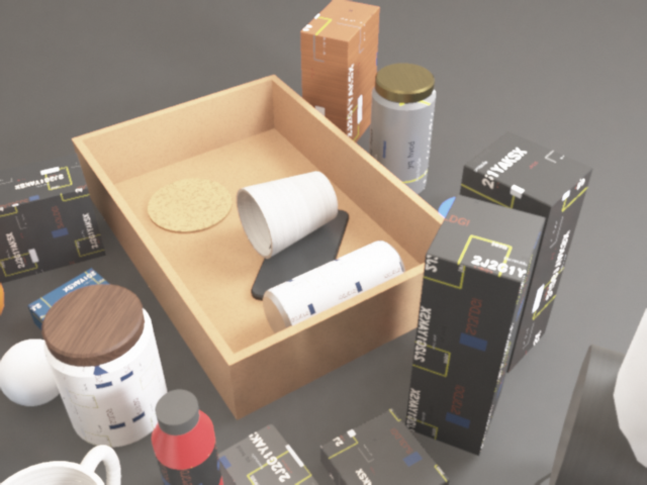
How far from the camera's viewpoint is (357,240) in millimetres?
812

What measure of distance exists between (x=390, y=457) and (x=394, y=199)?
286 mm

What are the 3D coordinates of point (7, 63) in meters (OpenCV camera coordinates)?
(-0.471, -0.268, 1.115)

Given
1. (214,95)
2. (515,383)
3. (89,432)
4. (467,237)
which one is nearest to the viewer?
(467,237)

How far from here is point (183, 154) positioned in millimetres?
919

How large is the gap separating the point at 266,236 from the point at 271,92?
22.7 cm

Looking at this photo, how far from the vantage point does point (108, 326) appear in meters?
0.567

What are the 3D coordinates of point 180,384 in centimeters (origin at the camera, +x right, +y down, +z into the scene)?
(-12.9, 12.8, 67.4)

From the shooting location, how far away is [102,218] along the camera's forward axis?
0.847 m

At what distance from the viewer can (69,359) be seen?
55.0 centimetres

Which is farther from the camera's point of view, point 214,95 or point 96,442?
point 214,95

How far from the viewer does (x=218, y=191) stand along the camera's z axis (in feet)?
2.860

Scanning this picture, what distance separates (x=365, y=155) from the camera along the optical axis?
808 mm

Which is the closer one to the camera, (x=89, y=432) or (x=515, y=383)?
(x=89, y=432)

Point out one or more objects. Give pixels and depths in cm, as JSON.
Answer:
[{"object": "coaster", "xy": [189, 206], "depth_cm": 85.1}, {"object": "box", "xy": [469, 319], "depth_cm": 52.3}, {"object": "can", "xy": [331, 285], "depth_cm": 68.6}, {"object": "cup", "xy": [285, 210], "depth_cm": 74.9}]

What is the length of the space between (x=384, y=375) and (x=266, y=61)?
0.602m

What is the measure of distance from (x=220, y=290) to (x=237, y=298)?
2.1 centimetres

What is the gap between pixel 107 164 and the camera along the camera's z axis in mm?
868
